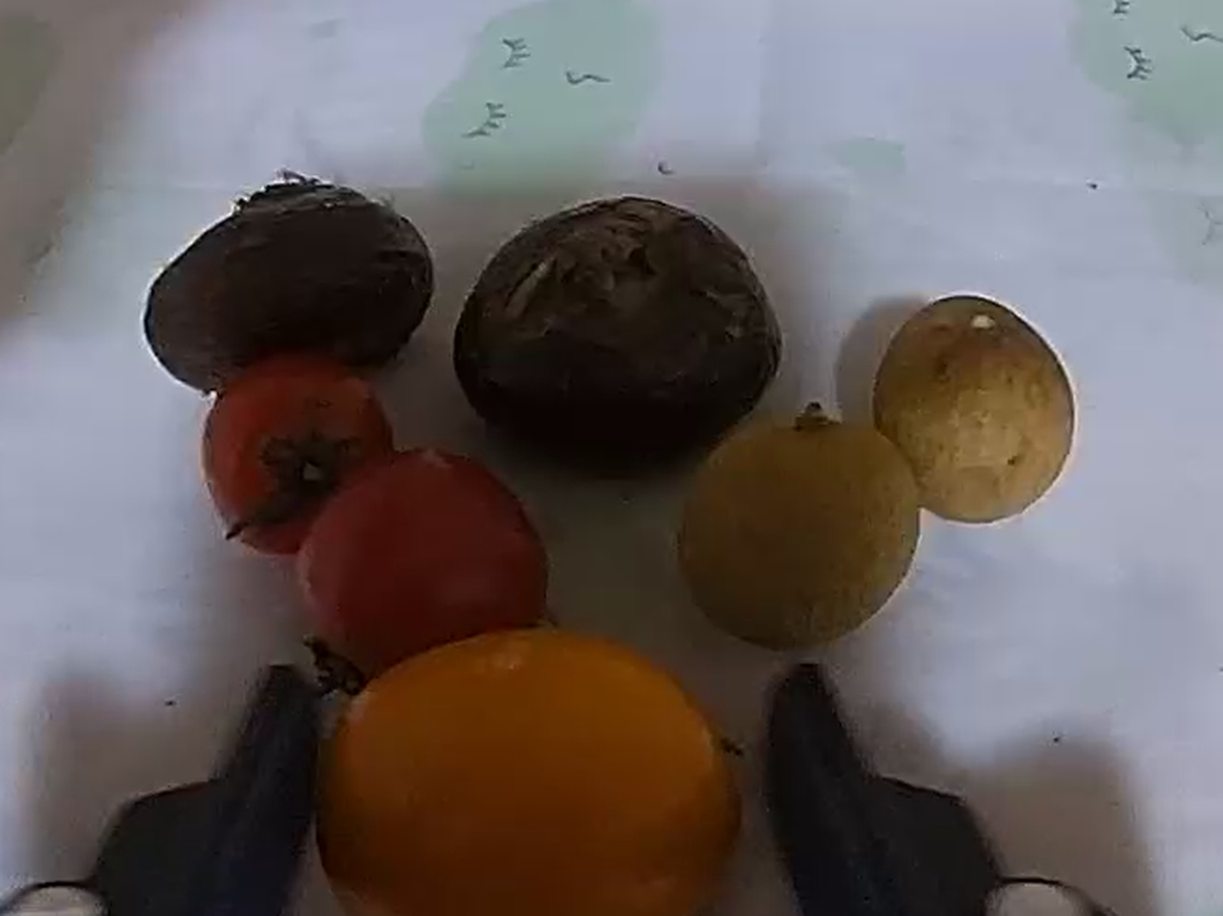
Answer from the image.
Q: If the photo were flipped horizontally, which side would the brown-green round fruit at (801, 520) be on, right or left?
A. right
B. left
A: B
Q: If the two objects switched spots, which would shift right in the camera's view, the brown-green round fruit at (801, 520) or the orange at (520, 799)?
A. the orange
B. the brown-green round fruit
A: A
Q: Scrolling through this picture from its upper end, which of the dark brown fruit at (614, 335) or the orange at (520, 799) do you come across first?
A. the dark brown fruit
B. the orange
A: A
